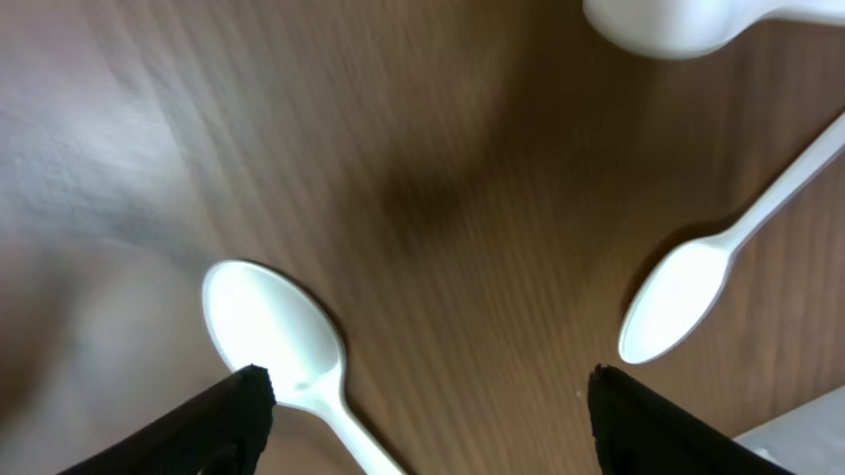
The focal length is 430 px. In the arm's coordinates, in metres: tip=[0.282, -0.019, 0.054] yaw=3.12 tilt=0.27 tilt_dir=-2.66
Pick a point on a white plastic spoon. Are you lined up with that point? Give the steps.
White plastic spoon: pixel (271, 330)
Where the gripper would land: (382, 278)
Error right in the image ≈ -0.039 m
Error up in the image ≈ -0.015 m
Image right, in the arm's axes = (cos(yaw), sin(yaw)) = (cos(3.12), sin(3.12)) = (-1.000, 0.022)
Image up, in the arm's axes = (-sin(yaw), cos(yaw)) = (-0.022, -1.000)
Move = error right × image right + error up × image up = -0.039 × (-1.000, 0.022) + (-0.015) × (-0.022, -1.000) = (0.039, 0.014) m
New position = tip + move = (0.282, -0.019) + (0.039, 0.014) = (0.321, -0.005) m
Length of the move = √(0.039² + 0.014²) = 0.041 m
Lined up (within 0.02 m)? 0.041 ≥ 0.02, so no
